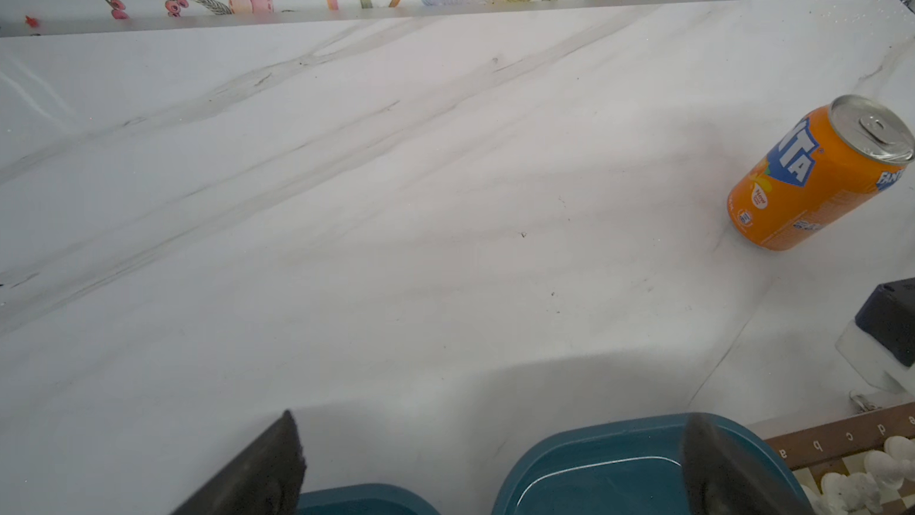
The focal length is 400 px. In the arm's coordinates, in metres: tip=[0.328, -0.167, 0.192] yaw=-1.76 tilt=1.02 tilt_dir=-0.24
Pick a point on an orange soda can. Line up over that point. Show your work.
Orange soda can: at (818, 179)
Going straight down, the gripper lands at: (465, 464)
Error right in the image: about 0.233 m
Error up in the image: about 0.151 m
Image right, in the arm's axes = (cos(yaw), sin(yaw)) = (cos(-1.76), sin(-1.76)) = (-0.188, -0.982)
Image up, in the arm's axes = (-sin(yaw), cos(yaw)) = (0.982, -0.188)
Move = error right * image right + error up * image up = 0.233 * (-0.188, -0.982) + 0.151 * (0.982, -0.188) = (0.104, -0.257) m
Target = tip + move = (0.328, -0.167) + (0.104, -0.257) = (0.432, -0.424) m
Distance to move = sqrt(0.104^2 + (-0.257)^2) = 0.277 m
Lined up before the move (within 0.02 m)? 0.277 >= 0.02, so no
